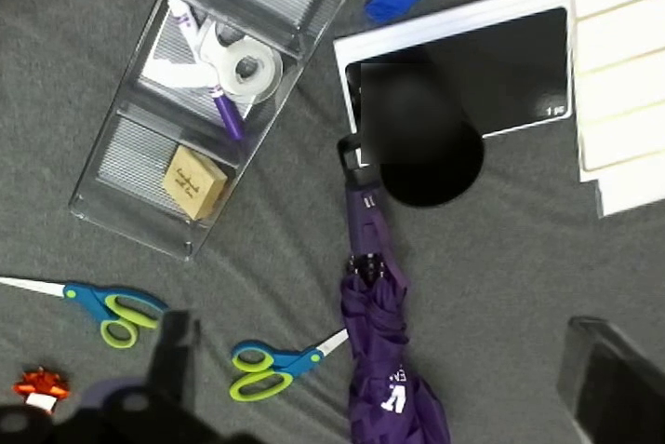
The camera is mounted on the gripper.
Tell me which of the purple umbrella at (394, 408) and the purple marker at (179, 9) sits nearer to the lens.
the purple marker

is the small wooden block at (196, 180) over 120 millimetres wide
no

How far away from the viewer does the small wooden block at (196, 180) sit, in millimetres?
630 millimetres

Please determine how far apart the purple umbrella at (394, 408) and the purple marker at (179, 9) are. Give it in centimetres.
48.1 centimetres

